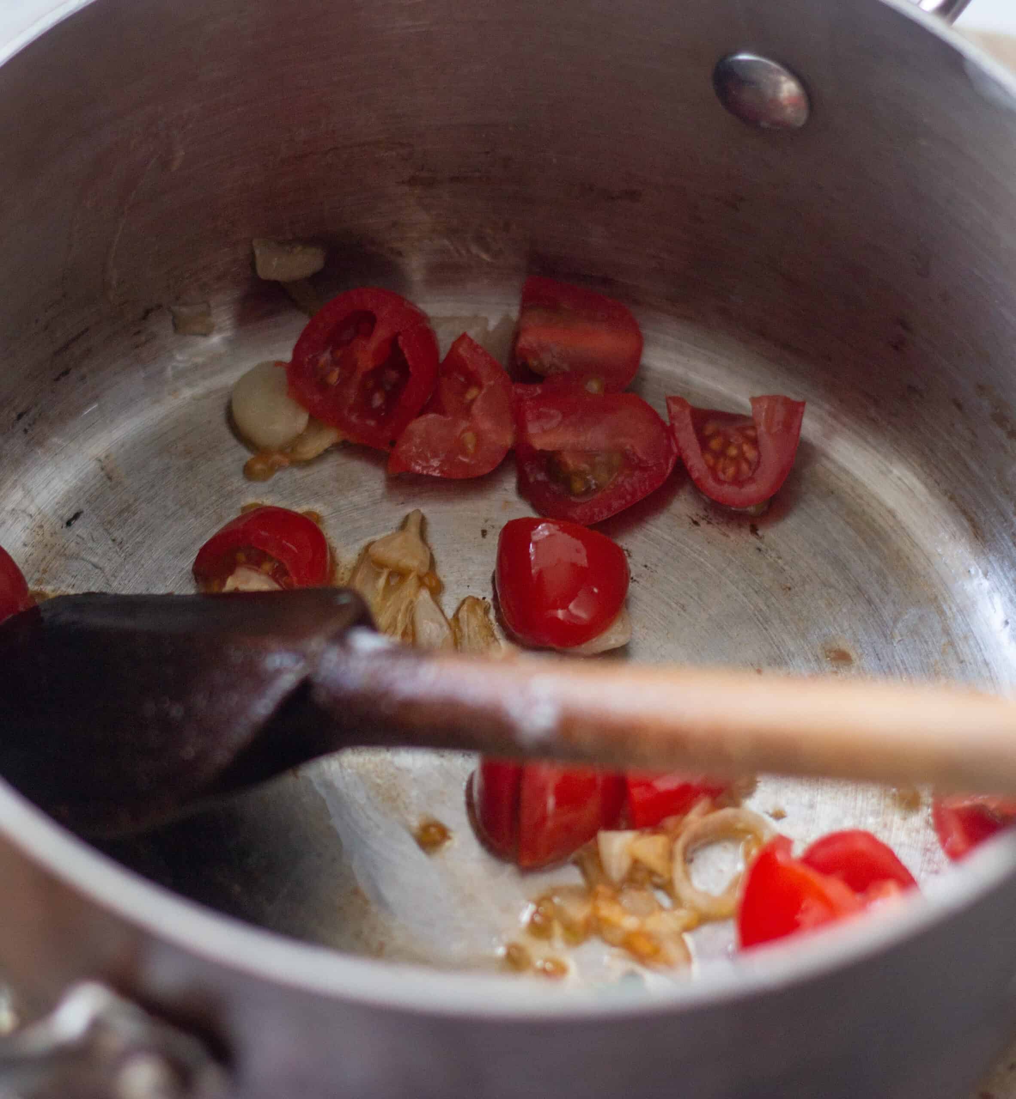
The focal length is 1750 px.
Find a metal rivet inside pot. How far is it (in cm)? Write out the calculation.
Position in the image: (761, 91)
Endpoints: (716, 67), (807, 116)
Size in pixels = sqrt((807 - 716)^2 + (116 - 67)^2) = 103 px
Real size ≈ 1.7 cm
Depth = focal length * real size / size in pixels = 1750 * 1.7 / 103 = 28.9 cm
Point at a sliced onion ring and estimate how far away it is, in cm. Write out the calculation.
Position in the image: (708, 835)
Endpoints: (692, 910), (737, 809)
Size in pixels = sqrt((737 - 692)^2 + (910 - 809)^2) = 111 px
Real size ≈ 1.7 cm
Depth = focal length * real size / size in pixels = 1750 * 1.7 / 111 = 26.8 cm
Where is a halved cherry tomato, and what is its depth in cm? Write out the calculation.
Position in the image: (365, 365)
Endpoints: (346, 436), (385, 290)
Size in pixels = sqrt((385 - 346)^2 + (436 - 290)^2) = 151 px
Real size ≈ 2.6 cm
Depth = focal length * real size / size in pixels = 1750 * 2.6 / 151 = 30.1 cm
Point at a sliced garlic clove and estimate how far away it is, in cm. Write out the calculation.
Position in the image: (266, 408)
Endpoints: (253, 366), (281, 450)
Size in pixels = sqrt((281 - 253)^2 + (450 - 366)^2) = 89 px
Real size ≈ 1.5 cm
Depth = focal length * real size / size in pixels = 1750 * 1.5 / 89 = 29.5 cm
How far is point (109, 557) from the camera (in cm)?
29.1
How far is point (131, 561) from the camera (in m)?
0.291
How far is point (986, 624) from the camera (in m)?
0.292
